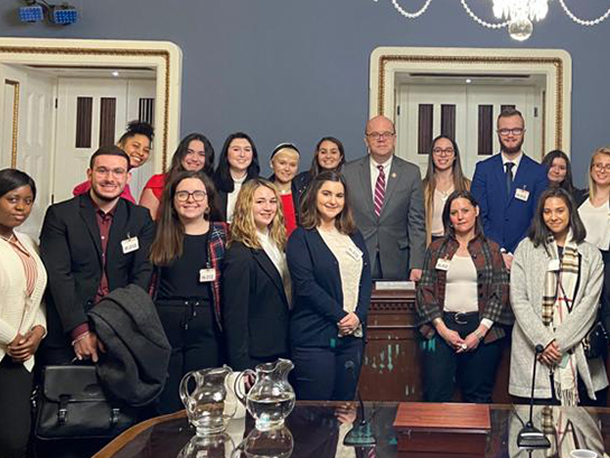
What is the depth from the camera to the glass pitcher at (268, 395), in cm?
227.5
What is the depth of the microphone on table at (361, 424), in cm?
223.2
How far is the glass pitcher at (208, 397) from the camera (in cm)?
224.6
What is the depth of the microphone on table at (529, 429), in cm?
221.5
